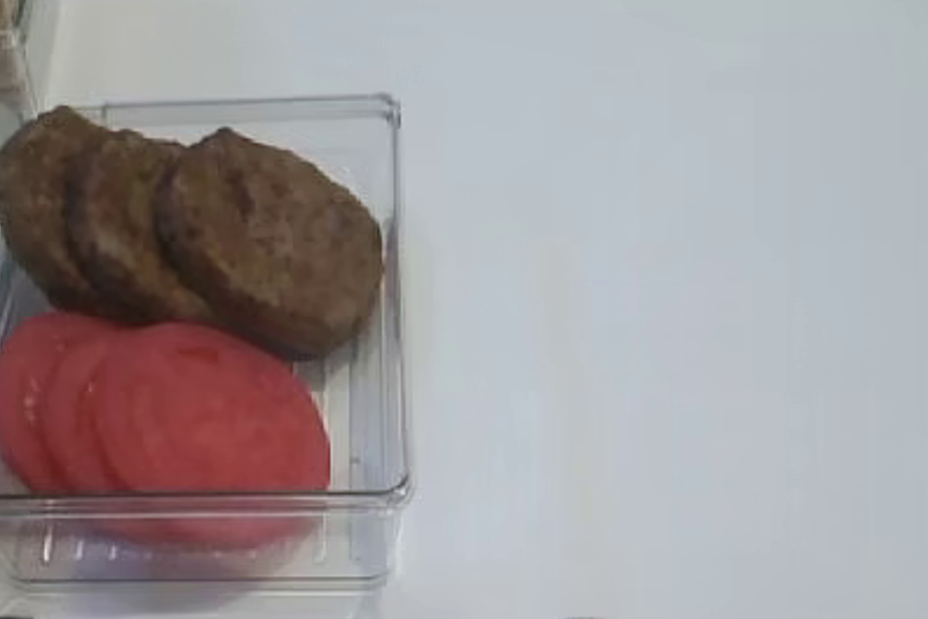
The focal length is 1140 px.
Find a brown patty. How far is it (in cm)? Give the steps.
Location: (270, 240)
Edges: (172, 172), (366, 315)
Span in pixels = √((366 - 172)² + (315 - 172)²) = 241 px
Physical span ≈ 8.3 cm
Depth = focal length · physical span / span in pixels = 1140 · 8.3 / 241 = 39.3 cm
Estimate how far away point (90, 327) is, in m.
0.377
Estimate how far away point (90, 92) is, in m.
0.527
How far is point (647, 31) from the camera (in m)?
0.535
